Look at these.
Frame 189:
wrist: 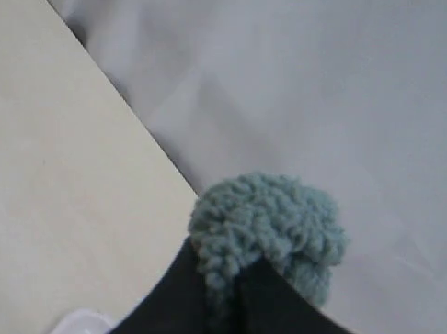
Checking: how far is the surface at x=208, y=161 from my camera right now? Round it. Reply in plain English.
55 centimeters.
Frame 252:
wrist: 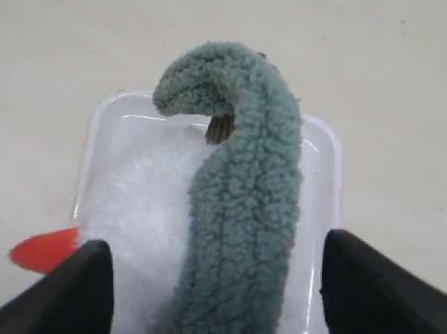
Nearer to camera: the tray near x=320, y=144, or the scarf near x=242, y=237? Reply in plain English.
That's the scarf.
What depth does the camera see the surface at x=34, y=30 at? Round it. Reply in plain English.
Looks like 36 centimeters.
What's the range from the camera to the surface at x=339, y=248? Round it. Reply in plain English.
It's roughly 11 centimeters from the lens.
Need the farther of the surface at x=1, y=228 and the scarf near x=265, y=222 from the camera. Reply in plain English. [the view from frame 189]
The surface at x=1, y=228, I'd say.
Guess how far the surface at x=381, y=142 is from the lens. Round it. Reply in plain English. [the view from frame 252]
The camera is 38 centimeters from the surface at x=381, y=142.
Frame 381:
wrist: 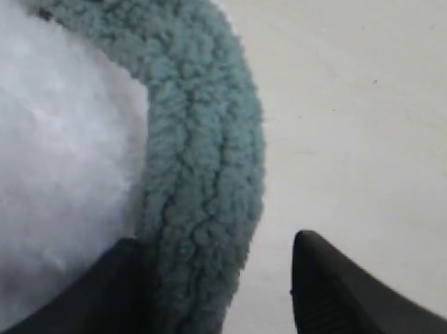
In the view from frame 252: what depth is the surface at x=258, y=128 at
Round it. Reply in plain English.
The camera is 13 centimeters from the surface at x=258, y=128.
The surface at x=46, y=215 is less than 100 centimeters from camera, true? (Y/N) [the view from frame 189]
Y.
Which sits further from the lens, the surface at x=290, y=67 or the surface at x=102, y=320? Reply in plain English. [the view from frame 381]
The surface at x=290, y=67 is further.
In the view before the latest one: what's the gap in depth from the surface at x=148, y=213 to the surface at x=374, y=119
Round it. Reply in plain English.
Approximately 23 centimeters.
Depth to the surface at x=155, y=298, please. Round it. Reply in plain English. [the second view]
Somewhere near 14 centimeters.
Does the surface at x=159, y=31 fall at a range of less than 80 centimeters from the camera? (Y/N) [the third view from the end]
Y.
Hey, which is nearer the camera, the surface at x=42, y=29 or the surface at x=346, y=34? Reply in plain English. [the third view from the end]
The surface at x=346, y=34 is closer to the camera.
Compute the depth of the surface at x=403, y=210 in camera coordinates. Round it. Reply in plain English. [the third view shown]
Roughly 36 centimeters.
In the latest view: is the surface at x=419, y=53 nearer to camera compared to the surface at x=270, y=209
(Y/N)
N.
